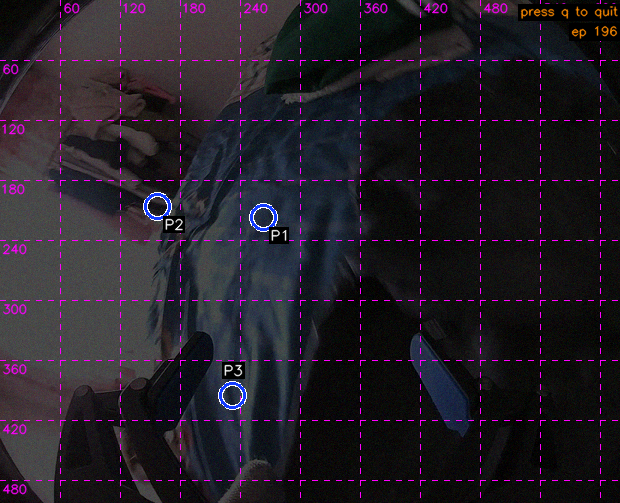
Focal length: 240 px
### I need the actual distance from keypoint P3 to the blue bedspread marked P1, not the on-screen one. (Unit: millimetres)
249

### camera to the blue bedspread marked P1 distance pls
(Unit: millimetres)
335

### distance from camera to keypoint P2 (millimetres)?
1246

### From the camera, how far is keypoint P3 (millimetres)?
263

